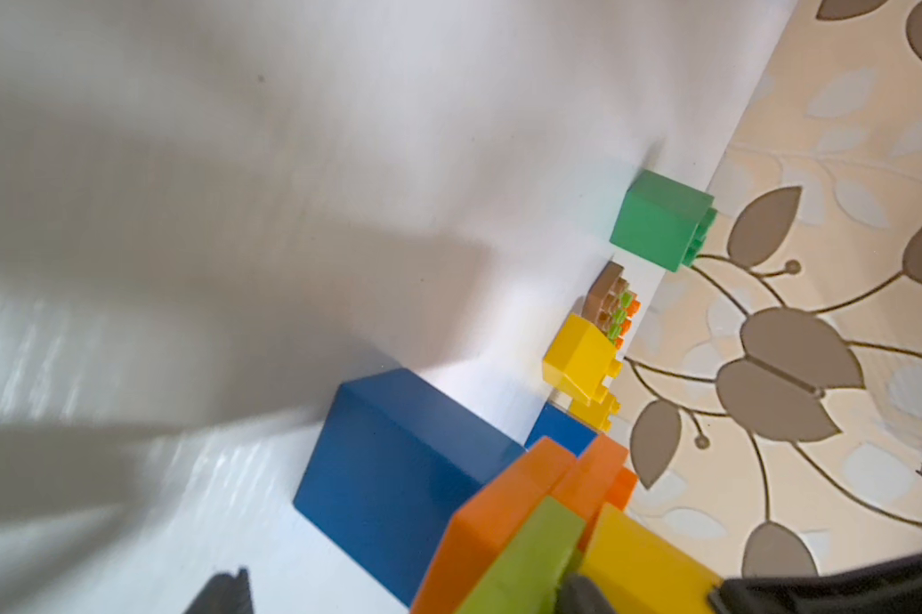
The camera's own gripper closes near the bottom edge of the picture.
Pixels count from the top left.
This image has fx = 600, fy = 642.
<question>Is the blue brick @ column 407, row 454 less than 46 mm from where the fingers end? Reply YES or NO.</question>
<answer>YES</answer>
